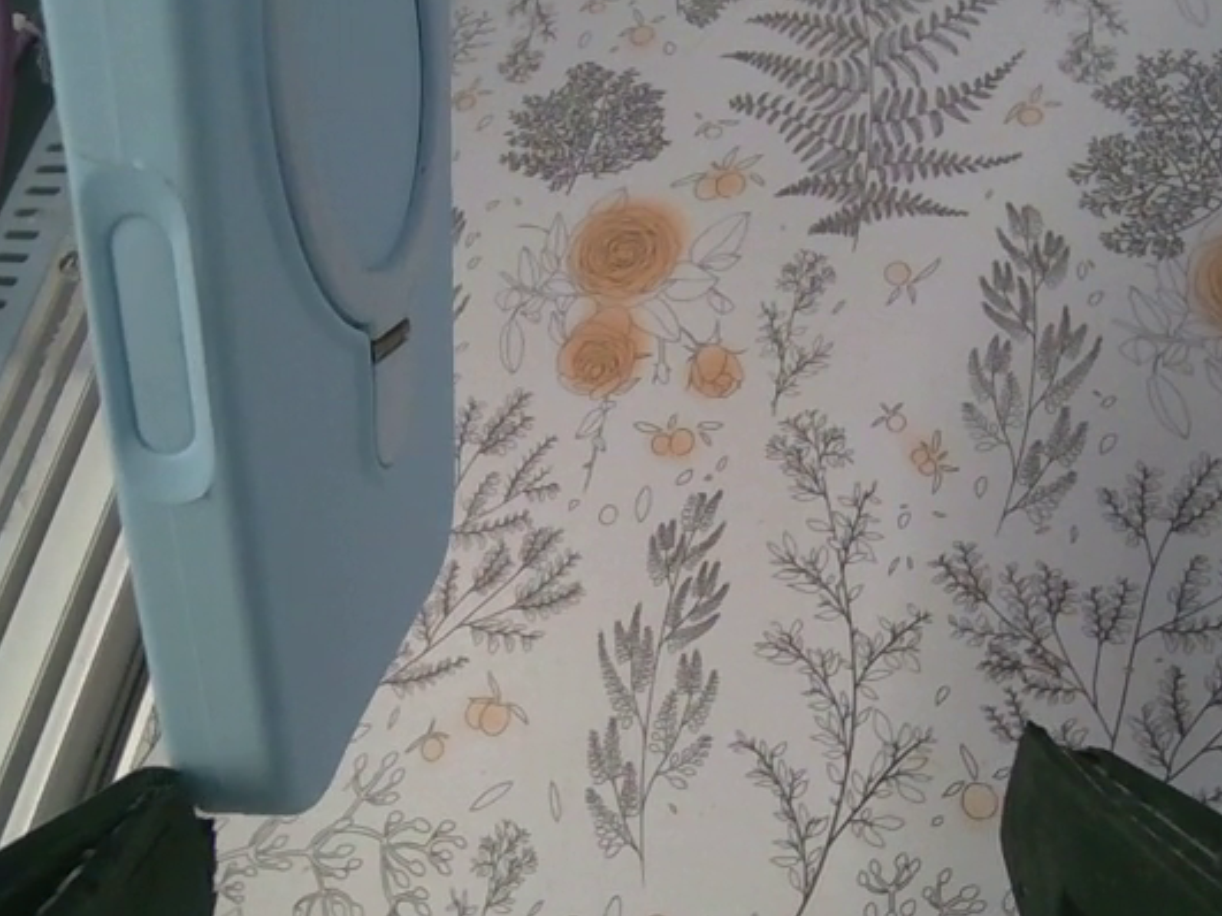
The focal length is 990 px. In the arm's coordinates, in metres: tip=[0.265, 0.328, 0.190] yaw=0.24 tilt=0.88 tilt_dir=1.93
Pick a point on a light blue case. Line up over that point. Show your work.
Light blue case: pixel (247, 17)
Spot straight below the gripper: (742, 880)
Error right in the image ≈ -0.022 m
Error up in the image ≈ 0.055 m
Image right, in the arm's axes = (cos(yaw), sin(yaw)) = (cos(0.24), sin(0.24)) = (0.971, 0.238)
Image up, in the arm's axes = (-sin(yaw), cos(yaw)) = (-0.238, 0.971)
Move = error right × image right + error up × image up = -0.022 × (0.971, 0.238) + 0.055 × (-0.238, 0.971) = (-0.034, 0.048) m
New position = tip + move = (0.265, 0.328) + (-0.034, 0.048) = (0.231, 0.376) m
Length of the move = √((-0.034)² + 0.048²) = 0.059 m
Lined up already (within 0.02 m)? 0.059 ≥ 0.02, so no
